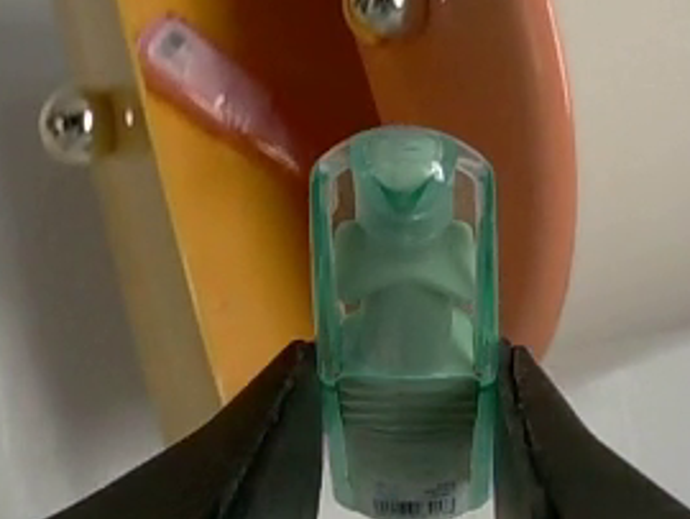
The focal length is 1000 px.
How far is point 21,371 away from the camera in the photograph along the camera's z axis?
1.350ft

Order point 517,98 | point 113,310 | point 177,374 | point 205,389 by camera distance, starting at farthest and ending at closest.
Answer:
1. point 113,310
2. point 177,374
3. point 205,389
4. point 517,98

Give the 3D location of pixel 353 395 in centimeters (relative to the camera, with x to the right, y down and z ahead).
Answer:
(0.1, 1.8, 13.5)

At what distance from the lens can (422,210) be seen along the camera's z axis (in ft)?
0.437

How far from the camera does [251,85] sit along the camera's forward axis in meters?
0.348

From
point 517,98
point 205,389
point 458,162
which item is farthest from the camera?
point 205,389

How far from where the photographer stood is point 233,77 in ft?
1.132

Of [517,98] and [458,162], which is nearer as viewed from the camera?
[458,162]

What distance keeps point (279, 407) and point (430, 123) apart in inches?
6.31

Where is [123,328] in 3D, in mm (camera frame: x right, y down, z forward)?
(-91, 29, 428)

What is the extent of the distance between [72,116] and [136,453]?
6.73 inches

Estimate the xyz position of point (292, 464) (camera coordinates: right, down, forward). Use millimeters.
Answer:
(-5, 22, 110)

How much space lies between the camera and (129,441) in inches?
16.47

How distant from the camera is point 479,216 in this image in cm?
13.7

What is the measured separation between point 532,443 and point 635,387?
427 mm

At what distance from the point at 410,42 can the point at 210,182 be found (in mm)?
107

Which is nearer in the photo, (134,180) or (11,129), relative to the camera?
(134,180)

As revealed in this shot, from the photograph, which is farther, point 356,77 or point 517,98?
point 356,77

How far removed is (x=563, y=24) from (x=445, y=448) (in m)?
0.123

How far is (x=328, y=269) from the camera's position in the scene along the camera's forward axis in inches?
5.42

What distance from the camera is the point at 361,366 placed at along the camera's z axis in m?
0.134

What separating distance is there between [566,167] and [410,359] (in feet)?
0.359

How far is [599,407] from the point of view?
1.628 ft
